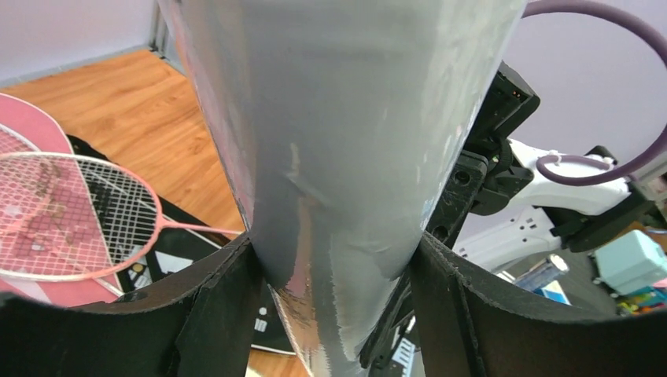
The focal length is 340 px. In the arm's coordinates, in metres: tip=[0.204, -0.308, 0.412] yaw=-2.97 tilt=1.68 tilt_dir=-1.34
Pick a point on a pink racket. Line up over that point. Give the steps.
Pink racket: at (52, 251)
Spot straight below the gripper: below the picture
Offset right in the picture ≈ -0.216 m
Offset up in the picture ≈ 0.149 m
Picture right, in the arm's axes = (cos(yaw), sin(yaw)) = (cos(-2.97), sin(-2.97)) = (-0.985, -0.171)
Picture up, in the arm's axes = (-sin(yaw), cos(yaw)) = (0.171, -0.985)
Move = offset right × picture right + offset up × picture up = -0.216 × (-0.985, -0.171) + 0.149 × (0.171, -0.985) = (0.238, -0.110) m
Goal = tip + move = (0.204, -0.308) + (0.238, -0.110) = (0.442, -0.418) m
Distance to move = √(0.238² + (-0.110)²) = 0.262 m
Lined up before moving (within 0.02 m)? 0.262 ≥ 0.02, so no
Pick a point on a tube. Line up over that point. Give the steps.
Tube: at (341, 84)
Spot straight below the gripper: below the picture
Offset right in the picture ≈ -0.039 m
Offset up in the picture ≈ -0.044 m (measured in the arm's xy plane; from this camera angle, the point appears above the landing spot)
Picture right, in the arm's axes = (cos(yaw), sin(yaw)) = (cos(-2.97), sin(-2.97)) = (-0.985, -0.171)
Picture up, in the arm's axes = (-sin(yaw), cos(yaw)) = (0.171, -0.985)
Move = offset right × picture right + offset up × picture up = -0.039 × (-0.985, -0.171) + (-0.044) × (0.171, -0.985) = (0.031, 0.050) m
Goal = tip + move = (0.204, -0.308) + (0.031, 0.050) = (0.235, -0.258) m
Distance to move = √(0.031² + 0.050²) = 0.059 m
Lined up before moving (within 0.02 m)? 0.059 ≥ 0.02, so no
